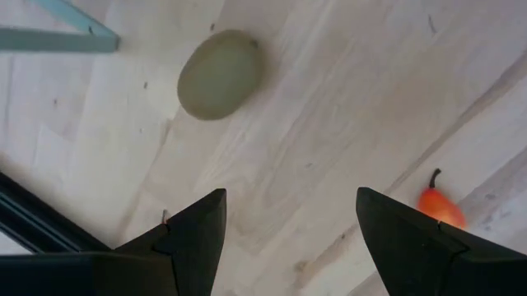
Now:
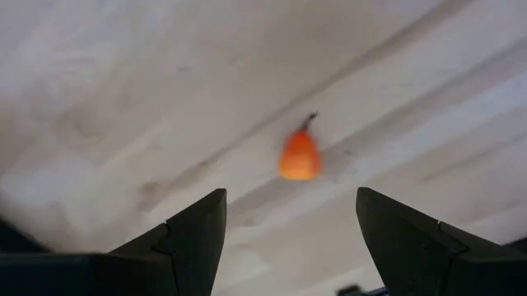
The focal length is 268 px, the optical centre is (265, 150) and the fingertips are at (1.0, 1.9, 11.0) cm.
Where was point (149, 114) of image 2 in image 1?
[290, 205]
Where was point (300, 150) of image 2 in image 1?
[437, 208]
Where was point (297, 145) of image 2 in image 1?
[431, 203]
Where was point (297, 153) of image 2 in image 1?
[434, 211]
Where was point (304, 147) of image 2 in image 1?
[439, 203]
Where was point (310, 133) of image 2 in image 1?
[439, 189]
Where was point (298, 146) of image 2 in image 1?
[432, 204]
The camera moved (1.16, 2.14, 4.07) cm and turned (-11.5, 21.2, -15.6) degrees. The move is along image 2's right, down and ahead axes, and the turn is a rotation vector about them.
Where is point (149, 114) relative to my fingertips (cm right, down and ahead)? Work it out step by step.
Same point in image 1: (290, 205)
Lens distortion: small
Without the rotation = (290, 205) rotated by (11.5, -21.2, 15.6) degrees = (181, 143)
Shift in x = 181 - 149 = 32 px
Pixels from centre = 181 - 265 = -84 px
Depth = (focal length · move right - pixels from centre · move ahead) / shift = (268 · 1.16 - (-84) · 4.07) / 32 = (310.88 - (-341.88)) / 32 = 652.76 / 32 = 20.4 cm
Right of the camera = (x - centre x) · depth / focal length = (149 - 265) · 20.4 / 268 = -8.8 cm
Down from the camera = (y - centre y) · depth / focal length = (114 - 150) · 20.4 / 268 = -2.7 cm
From the fingertips = (right, down, depth) - fingertips = (-8.8, -2.7, 20.4) - (1.0, 1.9, 11.0) = (-9.8, -4.6, 9.4) cm
If I closed now, would that point be between the fingertips? no
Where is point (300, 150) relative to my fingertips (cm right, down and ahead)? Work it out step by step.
Same point in image 1: (437, 208)
Lens distortion: small
Without the rotation = (437, 208) rotated by (11.5, -21.2, 15.6) degrees = (306, 174)
Shift in y = 174 - 150 = 24 px
Pixels from centre = 174 - 150 = 24 px
Depth = (focal length · move down - pixels from centre · move ahead) / shift = (268 · 2.14 - 24 · 4.07) / 24 = (573.52 - 97.68) / 24 = 475.84 / 24 = 19.8 cm
Right of the camera = (x - centre x) · depth / focal length = (300 - 265) · 19.8 / 268 = 2.6 cm
Down from the camera = (y - centre y) · depth / focal length = (150 - 150) · 19.8 / 268 = 0.0 cm
From the fingertips = (right, down, depth) - fingertips = (2.6, 0.0, 19.8) - (1.0, 1.9, 11.0) = (1.6, -1.9, 8.8) cm
If I closed now, would that point be between the fingertips? no
